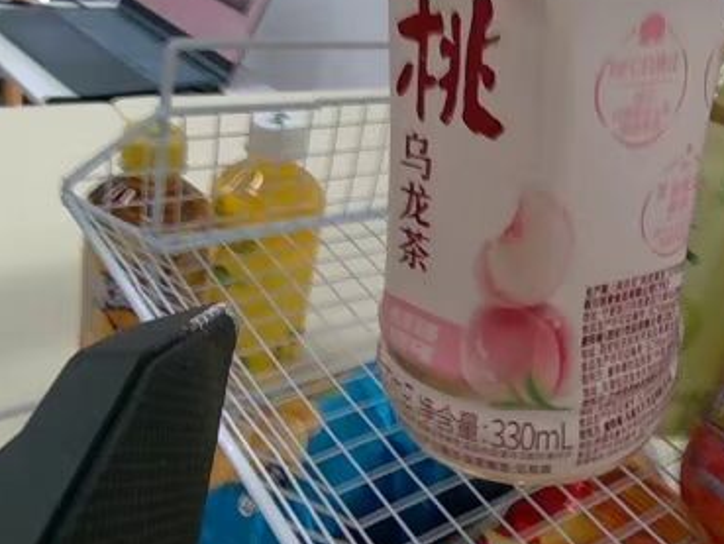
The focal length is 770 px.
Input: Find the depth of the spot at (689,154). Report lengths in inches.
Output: 5.6 in
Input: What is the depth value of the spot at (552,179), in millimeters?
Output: 137 mm
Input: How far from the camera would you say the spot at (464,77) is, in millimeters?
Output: 139 mm
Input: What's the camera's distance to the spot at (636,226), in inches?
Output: 5.6 in
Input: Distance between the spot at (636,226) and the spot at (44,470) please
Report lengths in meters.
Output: 0.111 m
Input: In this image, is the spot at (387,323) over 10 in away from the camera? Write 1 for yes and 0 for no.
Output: 0
